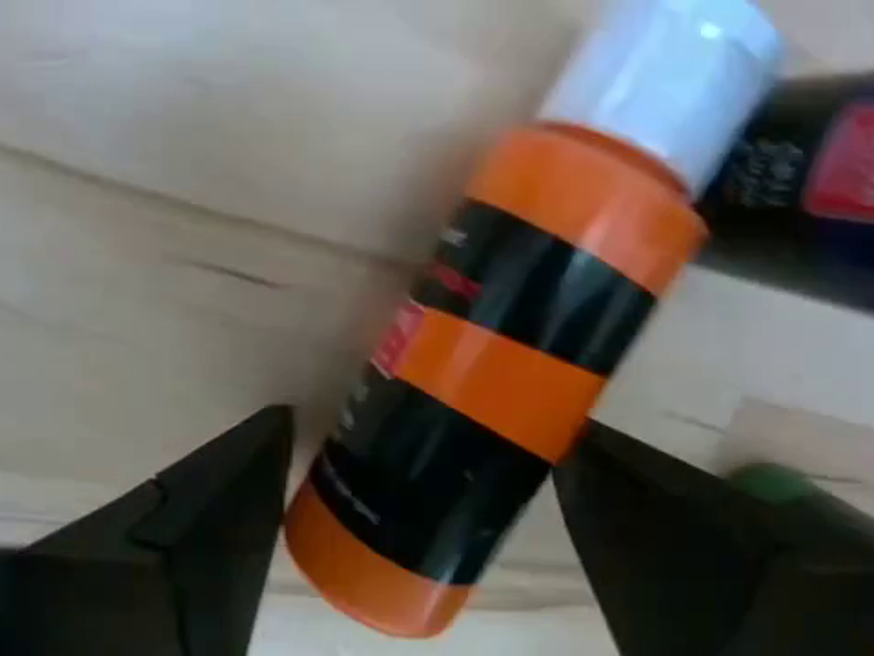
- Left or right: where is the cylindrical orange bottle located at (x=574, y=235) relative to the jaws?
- Right
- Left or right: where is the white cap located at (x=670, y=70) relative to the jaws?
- Right
